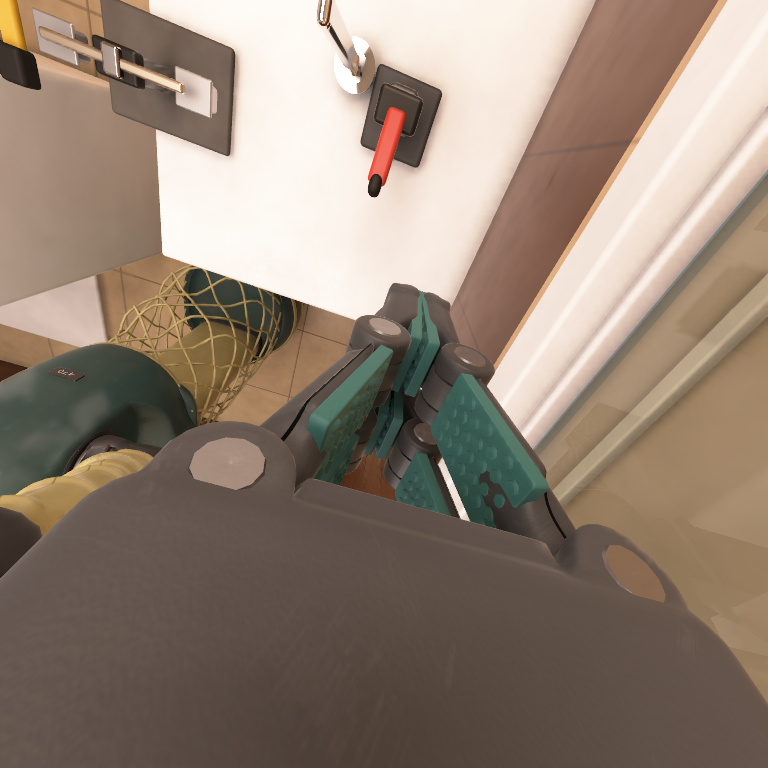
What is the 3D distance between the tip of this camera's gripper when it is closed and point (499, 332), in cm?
38.5

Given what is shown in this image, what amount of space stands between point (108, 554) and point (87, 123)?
5.408 feet

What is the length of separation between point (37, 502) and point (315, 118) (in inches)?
28.18

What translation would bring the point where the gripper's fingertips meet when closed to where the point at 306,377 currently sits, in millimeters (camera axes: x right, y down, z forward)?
(-494, -32, 1904)

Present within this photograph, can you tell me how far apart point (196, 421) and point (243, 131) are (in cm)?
81.2

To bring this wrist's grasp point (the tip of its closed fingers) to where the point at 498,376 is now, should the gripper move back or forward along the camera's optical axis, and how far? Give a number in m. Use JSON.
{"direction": "forward", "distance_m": 0.192}

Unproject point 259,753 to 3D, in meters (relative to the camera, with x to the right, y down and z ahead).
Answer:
(-0.008, 0.024, 0.021)

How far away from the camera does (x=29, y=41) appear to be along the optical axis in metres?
1.253

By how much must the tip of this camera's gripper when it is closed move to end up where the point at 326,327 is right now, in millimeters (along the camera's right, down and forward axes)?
(-333, -312, 1706)

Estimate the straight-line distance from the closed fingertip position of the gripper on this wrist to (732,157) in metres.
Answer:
0.239

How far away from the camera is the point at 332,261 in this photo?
2.439ft

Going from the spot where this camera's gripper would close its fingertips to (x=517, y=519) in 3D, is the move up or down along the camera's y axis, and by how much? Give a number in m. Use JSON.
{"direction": "down", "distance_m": 0.033}

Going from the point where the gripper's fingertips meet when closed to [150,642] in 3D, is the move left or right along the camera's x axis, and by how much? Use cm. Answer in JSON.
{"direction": "left", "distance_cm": 2.3}

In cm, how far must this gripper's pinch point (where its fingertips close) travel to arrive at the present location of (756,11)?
26.4

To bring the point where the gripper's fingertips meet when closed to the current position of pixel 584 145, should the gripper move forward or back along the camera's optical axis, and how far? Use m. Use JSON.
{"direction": "forward", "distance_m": 0.269}

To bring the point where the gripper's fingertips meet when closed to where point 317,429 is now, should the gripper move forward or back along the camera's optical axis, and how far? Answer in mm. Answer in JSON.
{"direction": "back", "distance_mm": 77}

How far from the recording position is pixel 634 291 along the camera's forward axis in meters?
0.228

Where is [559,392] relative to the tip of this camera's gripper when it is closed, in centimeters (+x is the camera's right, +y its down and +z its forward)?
(14.4, 1.6, 14.7)

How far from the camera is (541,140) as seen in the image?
54.3 cm

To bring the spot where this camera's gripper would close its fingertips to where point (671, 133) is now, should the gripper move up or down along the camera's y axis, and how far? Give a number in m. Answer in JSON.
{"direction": "up", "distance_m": 0.144}
